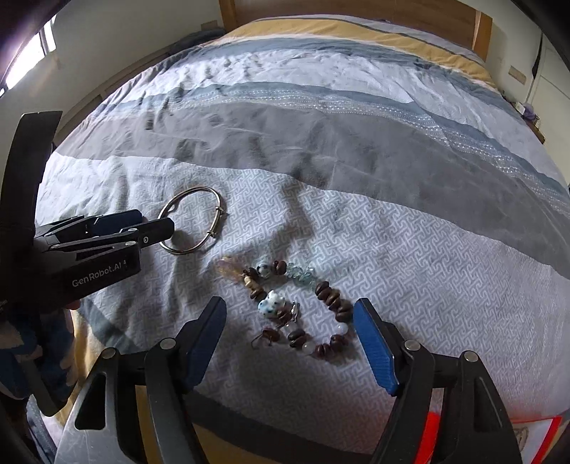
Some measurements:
**Tell me the distance from the viewpoint to the spot at 373,80. Report lengths in centimeters. Format: JSON**
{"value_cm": 33.2}

**I need to know which of the spot at 112,250 and the spot at 199,285 is farther from the camera. Format: JSON**
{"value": "spot at 199,285"}

**Camera distance of the spot at 240,246? Report lengths in centimeters. Format: JSON**
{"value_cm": 16.0}

**How much distance separates the camera from the spot at 342,169? Report lengths in centimeters. Format: JSON**
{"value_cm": 19.0}

